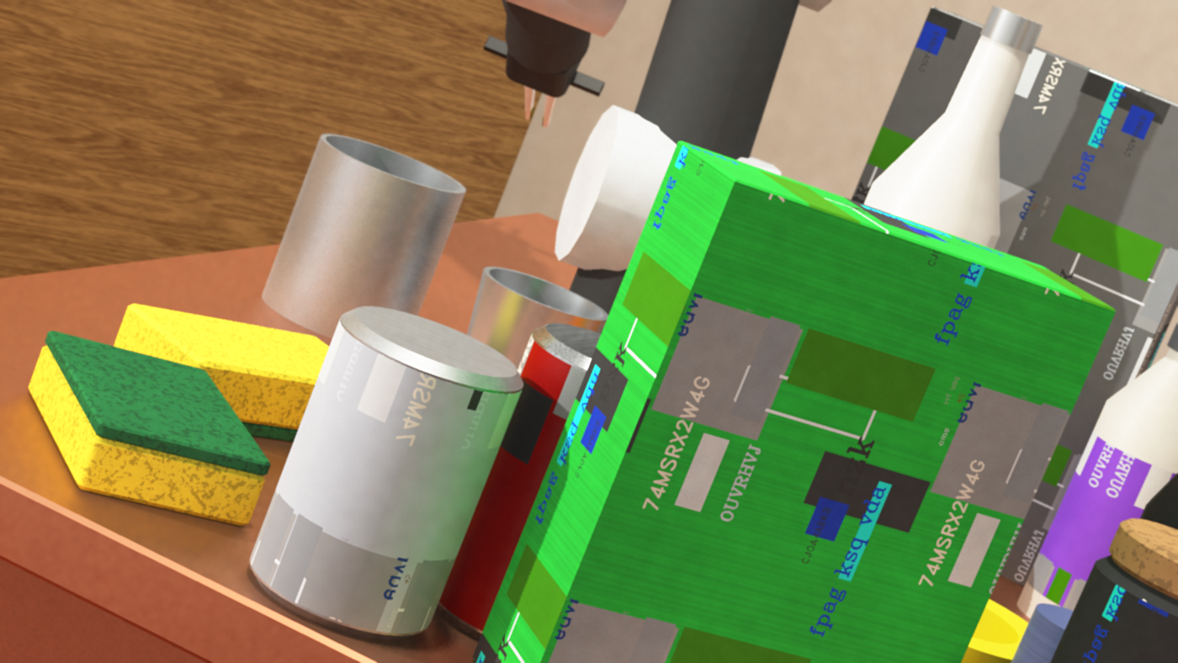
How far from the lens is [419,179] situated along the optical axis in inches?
55.89

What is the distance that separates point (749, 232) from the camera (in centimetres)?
86.2

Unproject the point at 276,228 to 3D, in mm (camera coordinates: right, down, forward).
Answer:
(-587, -193, 4603)

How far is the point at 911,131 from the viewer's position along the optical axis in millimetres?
1426

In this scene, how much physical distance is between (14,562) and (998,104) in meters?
0.635

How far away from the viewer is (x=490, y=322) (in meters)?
1.221

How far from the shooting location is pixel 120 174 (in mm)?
4308

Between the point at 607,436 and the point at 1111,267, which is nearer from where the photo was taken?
the point at 607,436

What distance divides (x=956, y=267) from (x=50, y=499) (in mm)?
353

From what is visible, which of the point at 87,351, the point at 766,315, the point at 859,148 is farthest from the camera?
the point at 859,148

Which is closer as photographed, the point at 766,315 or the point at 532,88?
the point at 766,315

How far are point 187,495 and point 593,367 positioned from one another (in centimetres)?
18.0

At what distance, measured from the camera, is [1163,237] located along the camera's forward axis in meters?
1.379

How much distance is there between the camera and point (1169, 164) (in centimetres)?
137.6

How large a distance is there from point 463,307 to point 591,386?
2.174 ft

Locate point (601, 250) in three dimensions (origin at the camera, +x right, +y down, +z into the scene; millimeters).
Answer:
(7, -44, 1326)

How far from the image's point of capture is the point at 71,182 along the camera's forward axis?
13.927 feet

